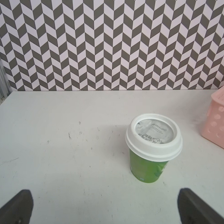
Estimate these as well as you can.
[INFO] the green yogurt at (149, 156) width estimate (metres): 0.07
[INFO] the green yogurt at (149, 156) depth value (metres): 0.18
